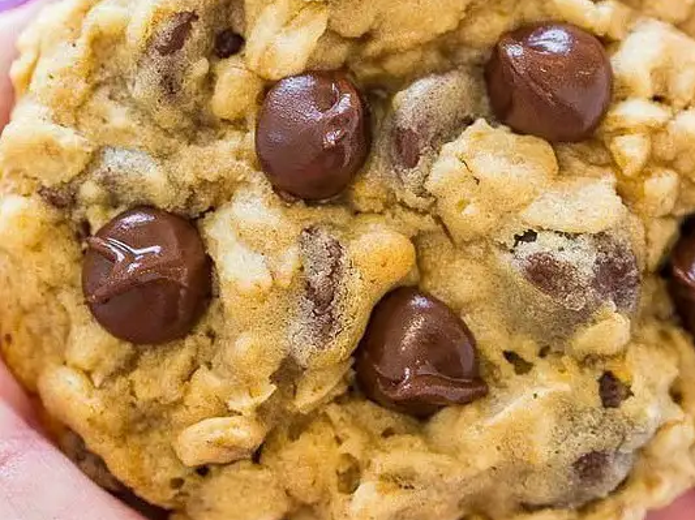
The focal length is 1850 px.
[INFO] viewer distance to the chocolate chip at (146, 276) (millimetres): 172
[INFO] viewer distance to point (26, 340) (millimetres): 183
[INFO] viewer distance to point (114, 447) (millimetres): 178
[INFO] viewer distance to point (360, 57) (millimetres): 182
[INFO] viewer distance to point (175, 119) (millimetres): 180
